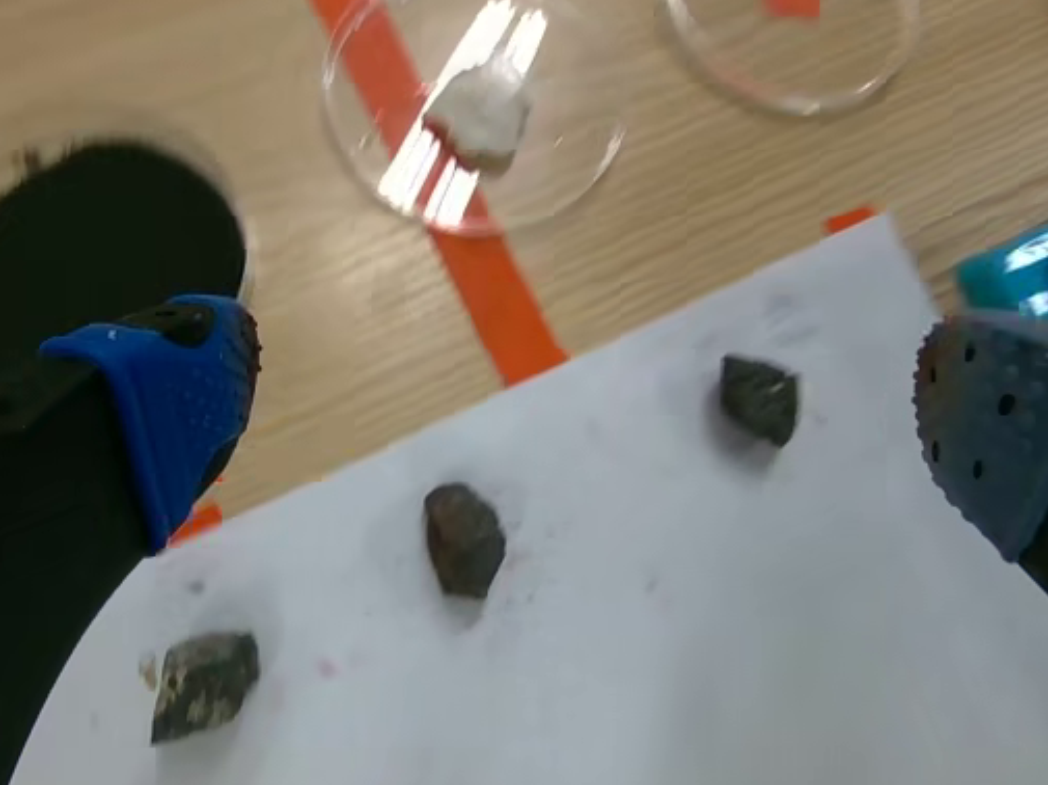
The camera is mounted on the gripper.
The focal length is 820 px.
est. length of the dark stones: 2.9 centimetres.
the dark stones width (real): 1.9 centimetres.
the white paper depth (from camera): 21.5 centimetres.
